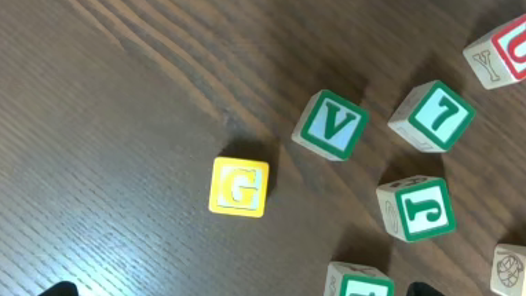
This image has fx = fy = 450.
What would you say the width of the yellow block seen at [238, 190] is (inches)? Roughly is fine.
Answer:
~1 in.
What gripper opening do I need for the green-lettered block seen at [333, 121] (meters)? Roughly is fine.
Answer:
~0.03 m.
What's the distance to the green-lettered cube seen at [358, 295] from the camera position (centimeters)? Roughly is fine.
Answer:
~25 cm.
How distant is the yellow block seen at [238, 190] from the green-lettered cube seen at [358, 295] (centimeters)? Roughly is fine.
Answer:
~9 cm.
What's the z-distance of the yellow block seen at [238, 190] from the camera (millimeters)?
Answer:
~243 mm.
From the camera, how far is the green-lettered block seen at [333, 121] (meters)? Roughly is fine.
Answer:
~0.25 m.
